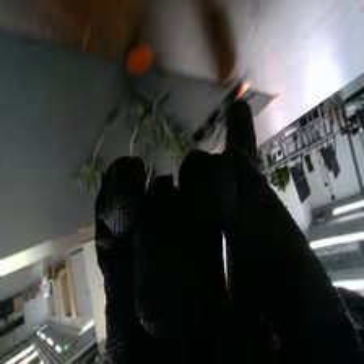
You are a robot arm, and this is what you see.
| point x=55, y=23 vs point x=215, y=35 farther | point x=215, y=35 |
| camera-to-point x=55, y=31 distance (m) | 0.065 |
| d(point x=215, y=35, point x=101, y=38) (m) | 0.060 |
| depth reading for point x=96, y=21 (m) | 0.069 |
| shallower of point x=195, y=49 and point x=101, y=38 | point x=101, y=38 |
| point x=132, y=31 distance to camera (m) | 0.079 |
| spatial distance point x=132, y=31 to point x=55, y=31 (m) | 0.028 |
